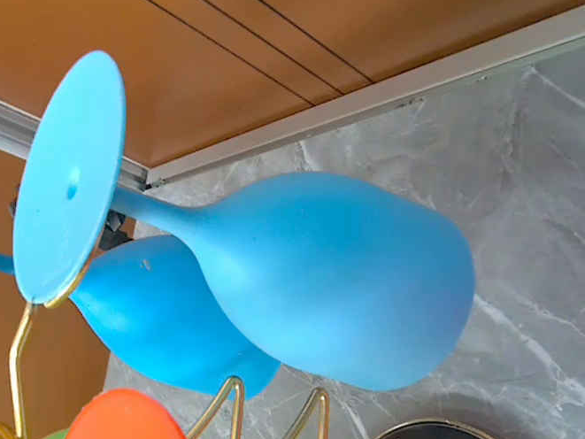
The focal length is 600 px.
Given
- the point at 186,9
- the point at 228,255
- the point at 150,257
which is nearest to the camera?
the point at 228,255

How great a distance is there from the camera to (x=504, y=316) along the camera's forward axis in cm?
40.4

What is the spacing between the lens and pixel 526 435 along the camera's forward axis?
1.211ft

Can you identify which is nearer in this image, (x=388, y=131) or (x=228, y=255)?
(x=228, y=255)

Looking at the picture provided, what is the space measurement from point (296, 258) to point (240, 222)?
0.023 metres

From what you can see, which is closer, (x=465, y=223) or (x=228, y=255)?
(x=228, y=255)

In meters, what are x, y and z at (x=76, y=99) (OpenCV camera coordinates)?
(-0.069, -0.035, 0.184)

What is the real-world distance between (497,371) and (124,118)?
1.023 ft

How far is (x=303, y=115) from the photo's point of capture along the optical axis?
2.045 ft

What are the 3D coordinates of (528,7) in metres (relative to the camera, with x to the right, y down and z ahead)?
(0.156, -0.134, 0.477)

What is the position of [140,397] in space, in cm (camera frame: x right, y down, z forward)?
(-2.8, 3.1, 10.4)

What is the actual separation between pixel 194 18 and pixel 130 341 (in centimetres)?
32.2

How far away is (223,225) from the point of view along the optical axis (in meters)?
0.215

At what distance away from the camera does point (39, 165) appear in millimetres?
199

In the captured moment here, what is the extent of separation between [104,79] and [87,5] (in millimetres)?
400

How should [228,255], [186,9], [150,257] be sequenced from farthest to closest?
1. [186,9]
2. [150,257]
3. [228,255]

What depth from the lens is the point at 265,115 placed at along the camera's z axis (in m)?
0.668

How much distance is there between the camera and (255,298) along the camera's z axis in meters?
0.219

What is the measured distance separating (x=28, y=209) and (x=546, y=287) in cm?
31.2

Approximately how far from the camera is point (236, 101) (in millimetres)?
648

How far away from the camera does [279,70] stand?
0.583m

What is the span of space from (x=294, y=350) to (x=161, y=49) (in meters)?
0.416
